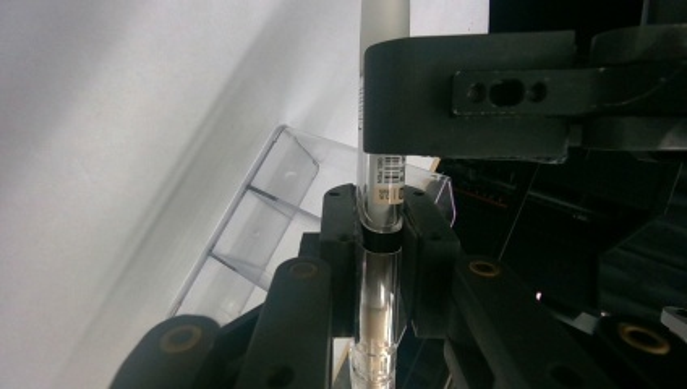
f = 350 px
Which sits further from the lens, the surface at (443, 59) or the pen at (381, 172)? It's the pen at (381, 172).
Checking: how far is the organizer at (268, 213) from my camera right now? 22.0 cm from the camera.
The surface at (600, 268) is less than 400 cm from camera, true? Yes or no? Yes.
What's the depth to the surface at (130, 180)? It's roughly 14.1 cm from the lens.
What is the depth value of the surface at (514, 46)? The camera is 6.6 cm from the surface at (514, 46).
